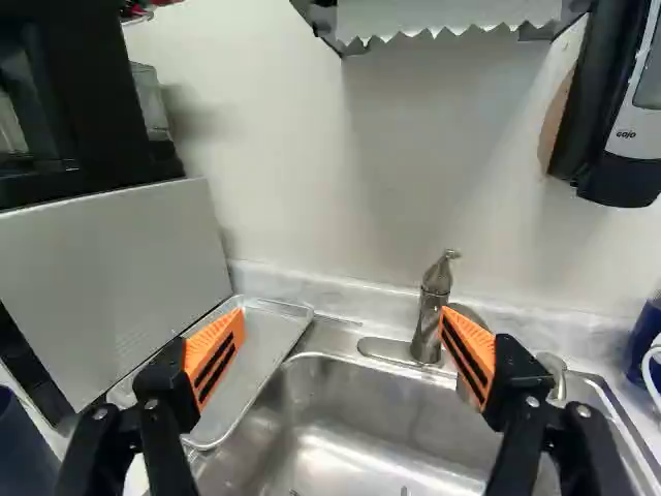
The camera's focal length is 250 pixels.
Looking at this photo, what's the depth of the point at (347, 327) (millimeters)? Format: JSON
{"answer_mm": 566}

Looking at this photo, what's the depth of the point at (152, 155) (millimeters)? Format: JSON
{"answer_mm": 437}

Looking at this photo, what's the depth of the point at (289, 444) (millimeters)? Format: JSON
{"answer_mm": 499}

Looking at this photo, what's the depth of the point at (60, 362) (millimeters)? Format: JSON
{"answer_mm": 325}

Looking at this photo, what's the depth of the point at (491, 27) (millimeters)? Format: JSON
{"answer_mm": 211}

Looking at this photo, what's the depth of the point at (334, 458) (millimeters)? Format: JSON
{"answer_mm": 498}

